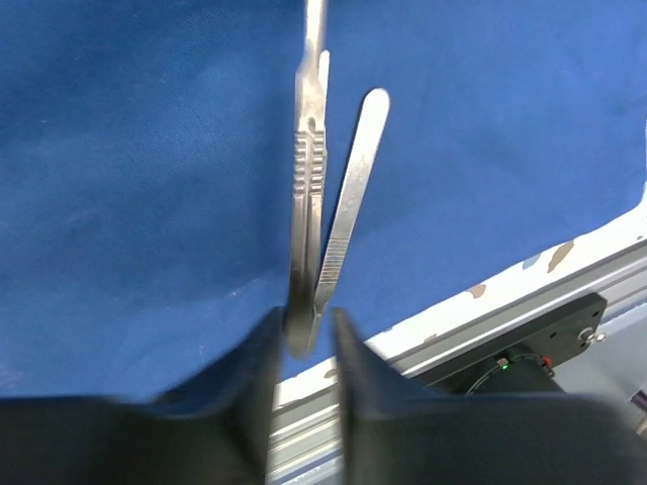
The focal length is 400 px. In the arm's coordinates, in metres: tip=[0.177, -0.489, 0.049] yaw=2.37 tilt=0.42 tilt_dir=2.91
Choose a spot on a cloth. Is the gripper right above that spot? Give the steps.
Cloth: pixel (147, 113)
Going straight down, the gripper lands at: (308, 310)
Gap right in the picture ≈ -0.040 m
Gap up in the picture ≈ 0.071 m
Picture right, in the arm's axes = (cos(yaw), sin(yaw)) = (cos(2.37), sin(2.37)) = (-0.717, 0.697)
Picture up, in the arm's axes = (-sin(yaw), cos(yaw)) = (-0.697, -0.717)
Move = gap right × picture right + gap up × picture up = -0.040 × (-0.717, 0.697) + 0.071 × (-0.697, -0.717) = (-0.021, -0.079) m
Goal = tip + move = (0.177, -0.489) + (-0.021, -0.079) = (0.156, -0.568) m
Length of the move = √((-0.021)² + (-0.079)²) = 0.082 m
Lined up (within 0.02 m)? 0.082 ≥ 0.02, so no
